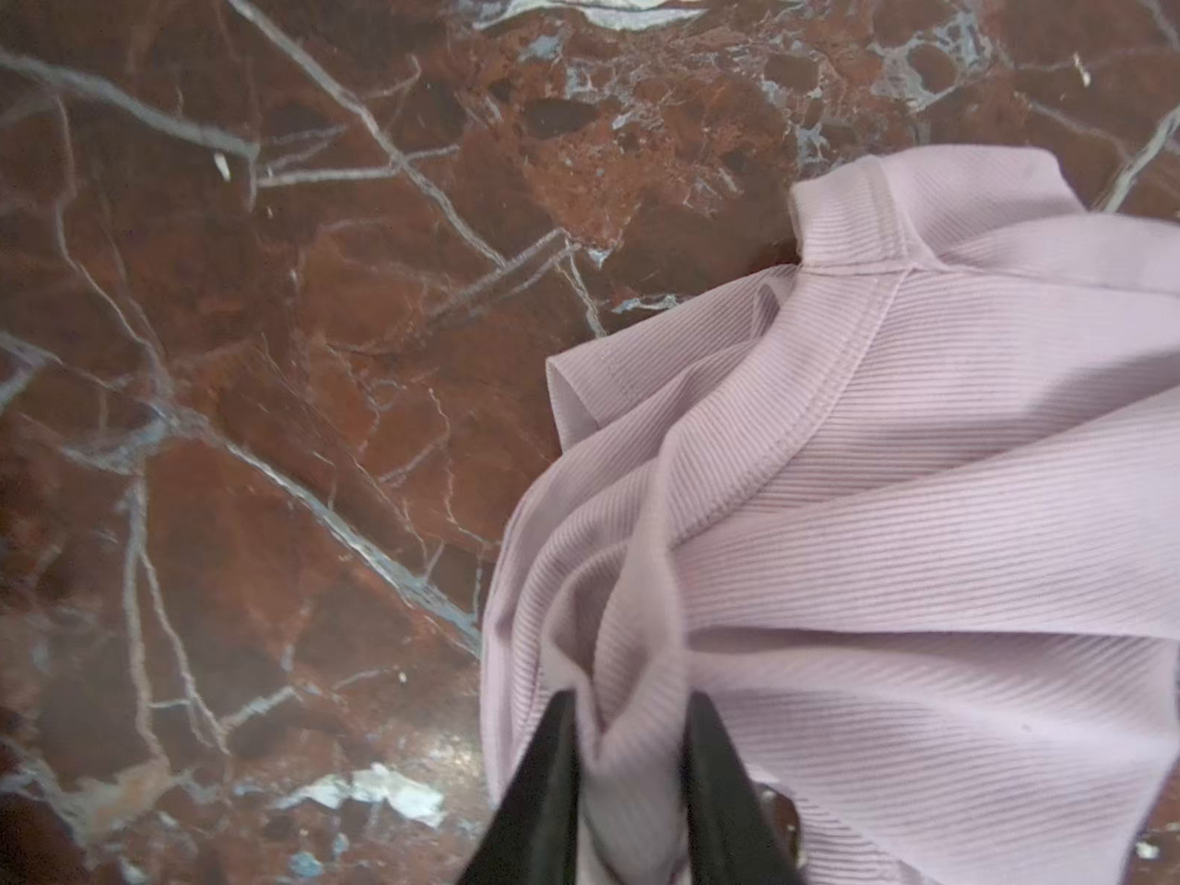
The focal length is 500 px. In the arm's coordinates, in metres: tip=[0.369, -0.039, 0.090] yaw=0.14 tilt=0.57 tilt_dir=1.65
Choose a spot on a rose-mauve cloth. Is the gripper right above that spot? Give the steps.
Rose-mauve cloth: pixel (908, 495)
Spot straight below the gripper: (634, 728)
Error right in the image ≈ 0.058 m
Error up in the image ≈ 0.041 m
Image right, in the arm's axes = (cos(yaw), sin(yaw)) = (cos(0.14), sin(0.14)) = (0.990, 0.140)
Image up, in the arm's axes = (-sin(yaw), cos(yaw)) = (-0.140, 0.990)
Move = error right × image right + error up × image up = 0.058 × (0.990, 0.140) + 0.041 × (-0.140, 0.990) = (0.052, 0.049) m
Goal = tip + move = (0.369, -0.039) + (0.052, 0.049) = (0.421, 0.010) m
Length of the move = √(0.052² + 0.049²) = 0.071 m
Lined up (within 0.02 m)? 0.071 ≥ 0.02, so no
